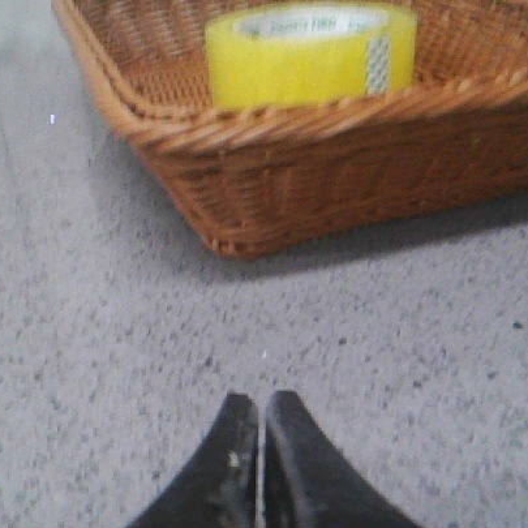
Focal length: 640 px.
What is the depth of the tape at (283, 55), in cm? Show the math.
Actual size ≈ 10.2 cm
Opposite edges: (208, 59), (414, 47)
Size in pixels = √((414 - 208)² + (59 - 47)²) = 206 px
Depth = focal length × actual size / size in pixels = 640 × 10.2 / 206 = 31.7 cm
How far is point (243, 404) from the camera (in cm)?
10.5
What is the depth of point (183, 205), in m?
0.24
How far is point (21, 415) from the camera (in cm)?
19.5
